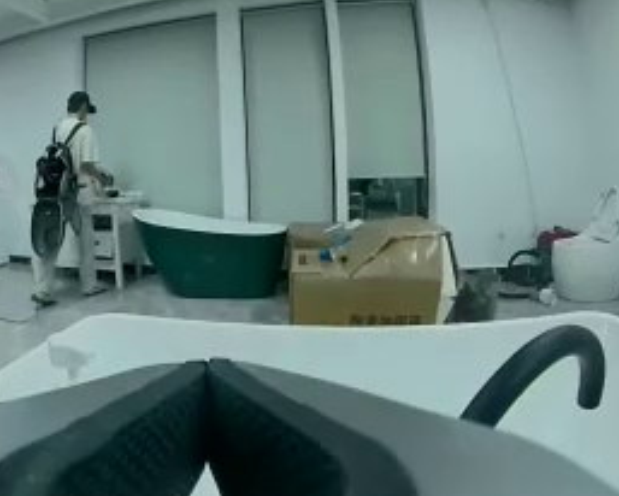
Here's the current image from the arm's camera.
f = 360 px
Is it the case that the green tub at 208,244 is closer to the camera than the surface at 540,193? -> Yes.
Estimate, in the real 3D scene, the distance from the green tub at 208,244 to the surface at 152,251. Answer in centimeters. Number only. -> 53
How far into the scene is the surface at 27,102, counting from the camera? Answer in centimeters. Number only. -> 306
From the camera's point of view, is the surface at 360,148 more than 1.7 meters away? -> Yes.
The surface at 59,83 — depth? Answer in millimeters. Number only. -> 3043
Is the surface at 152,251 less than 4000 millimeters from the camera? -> Yes.
